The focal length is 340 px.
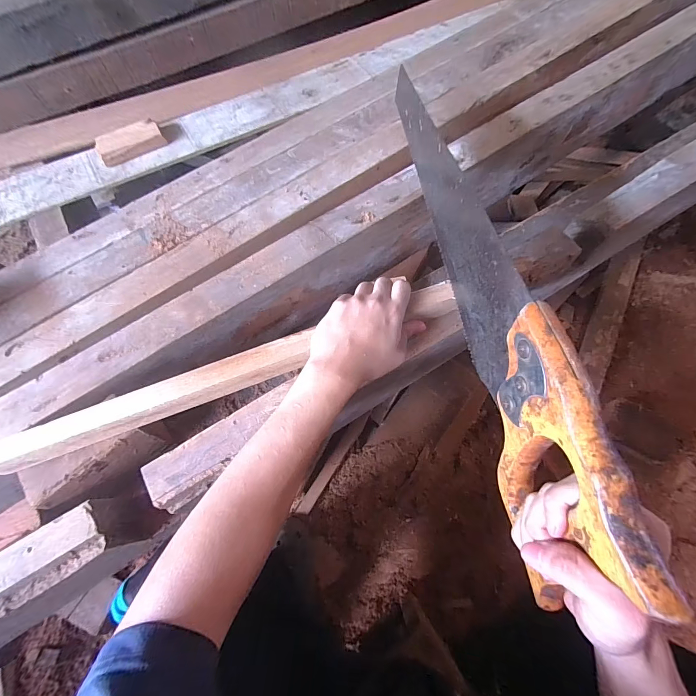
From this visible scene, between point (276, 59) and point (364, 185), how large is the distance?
69.6cm

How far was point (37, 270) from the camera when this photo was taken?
0.440 metres

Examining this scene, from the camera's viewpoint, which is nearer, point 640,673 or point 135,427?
point 640,673

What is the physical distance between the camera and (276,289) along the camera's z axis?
0.434 metres

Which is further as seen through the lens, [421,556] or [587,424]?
[421,556]

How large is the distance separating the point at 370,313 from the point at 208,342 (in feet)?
0.746

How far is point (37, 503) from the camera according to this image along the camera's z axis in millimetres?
350

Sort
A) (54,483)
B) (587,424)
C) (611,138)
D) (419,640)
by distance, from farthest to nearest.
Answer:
(611,138), (419,640), (54,483), (587,424)

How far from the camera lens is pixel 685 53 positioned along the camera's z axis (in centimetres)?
63.7

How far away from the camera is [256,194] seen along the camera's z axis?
1.548ft

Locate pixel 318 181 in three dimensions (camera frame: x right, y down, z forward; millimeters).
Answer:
(-41, -231, 477)

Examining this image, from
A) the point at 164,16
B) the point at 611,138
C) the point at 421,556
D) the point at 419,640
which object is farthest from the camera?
the point at 611,138

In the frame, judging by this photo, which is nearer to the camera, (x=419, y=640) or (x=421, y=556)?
(x=419, y=640)

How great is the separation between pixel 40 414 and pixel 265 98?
758 millimetres

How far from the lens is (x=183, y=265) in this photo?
1.406 feet

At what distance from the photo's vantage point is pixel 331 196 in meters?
0.469

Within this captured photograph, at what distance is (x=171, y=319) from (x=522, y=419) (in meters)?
0.376

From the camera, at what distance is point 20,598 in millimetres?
319

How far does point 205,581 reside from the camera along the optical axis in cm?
22.7

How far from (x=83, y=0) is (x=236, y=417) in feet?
2.970

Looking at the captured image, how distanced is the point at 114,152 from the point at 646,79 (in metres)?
1.010

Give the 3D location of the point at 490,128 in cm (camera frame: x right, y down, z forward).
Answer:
(20.7, -31.9, 50.2)

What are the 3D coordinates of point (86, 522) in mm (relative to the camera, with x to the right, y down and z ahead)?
(-248, 165, 328)
